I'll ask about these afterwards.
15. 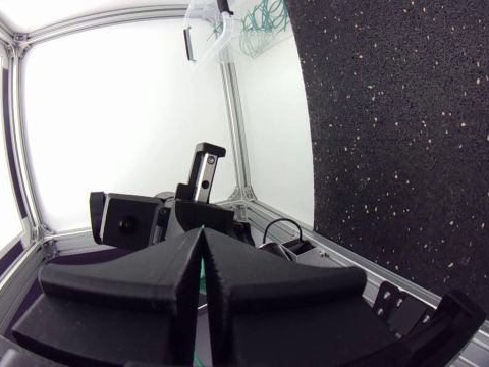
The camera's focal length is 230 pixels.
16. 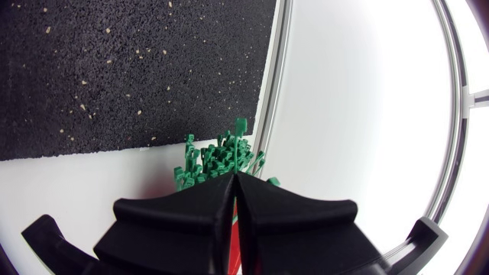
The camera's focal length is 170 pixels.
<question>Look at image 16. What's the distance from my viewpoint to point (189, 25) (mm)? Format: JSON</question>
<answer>{"answer_mm": 186}</answer>
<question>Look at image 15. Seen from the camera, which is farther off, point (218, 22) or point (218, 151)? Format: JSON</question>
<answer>{"answer": "point (218, 22)"}</answer>
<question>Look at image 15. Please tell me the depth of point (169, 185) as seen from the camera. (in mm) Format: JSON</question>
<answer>{"answer_mm": 737}</answer>
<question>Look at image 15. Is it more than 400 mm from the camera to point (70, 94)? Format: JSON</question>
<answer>{"answer": true}</answer>
